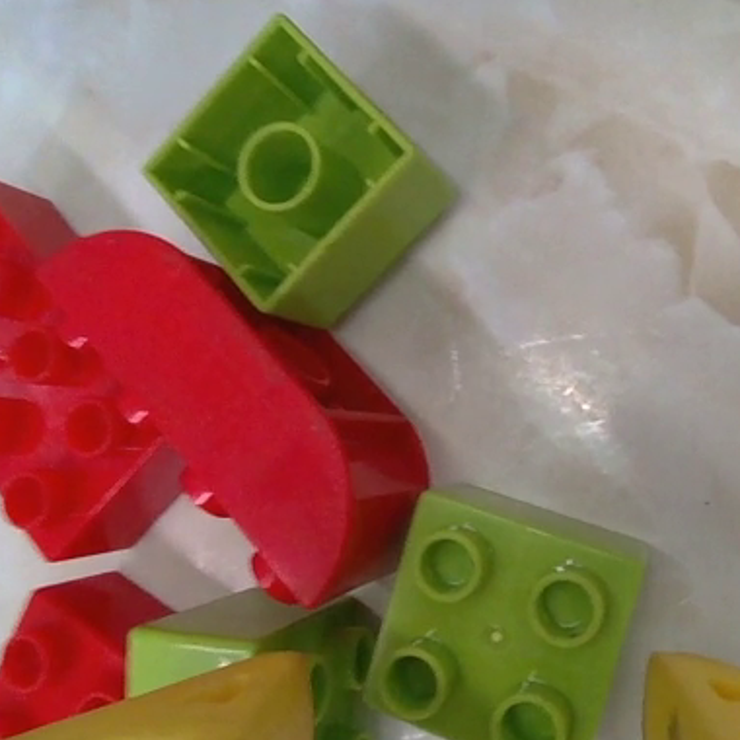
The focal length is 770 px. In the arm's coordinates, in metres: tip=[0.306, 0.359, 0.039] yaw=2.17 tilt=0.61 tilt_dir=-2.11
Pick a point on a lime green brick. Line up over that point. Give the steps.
Lime green brick: pixel (289, 174)
Spot straight below the gripper: (495, 674)
Offset right in the image ≈ -0.031 m
Offset up in the image ≈ 0.072 m
Image right, in the arm's axes = (cos(yaw), sin(yaw)) = (cos(2.17), sin(2.17)) = (-0.564, 0.826)
Image up, in the arm's axes = (-sin(yaw), cos(yaw)) = (-0.826, -0.564)
Move = offset right × image right + offset up × image up = -0.031 × (-0.564, 0.826) + 0.072 × (-0.826, -0.564) = (-0.042, -0.066) m
Target = tip + move = (0.306, 0.359) + (-0.042, -0.066) = (0.264, 0.293) m
Distance to move = √((-0.042)² + (-0.066)²) = 0.078 m
Already lined up (within 0.02 m)? 0.078 ≥ 0.02, so no
